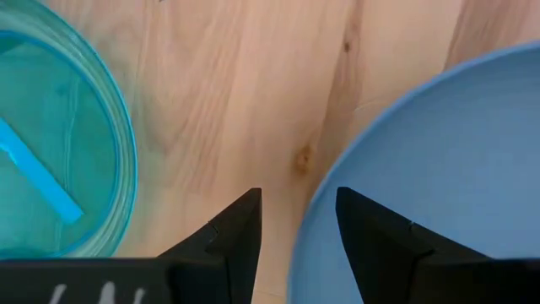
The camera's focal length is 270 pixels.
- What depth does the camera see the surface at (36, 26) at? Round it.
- ~12 cm
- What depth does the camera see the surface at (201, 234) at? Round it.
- ~7 cm
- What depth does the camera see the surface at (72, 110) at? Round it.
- ~13 cm
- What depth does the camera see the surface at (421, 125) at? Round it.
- ~12 cm
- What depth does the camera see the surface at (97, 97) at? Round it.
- ~13 cm
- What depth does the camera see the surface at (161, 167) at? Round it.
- ~13 cm
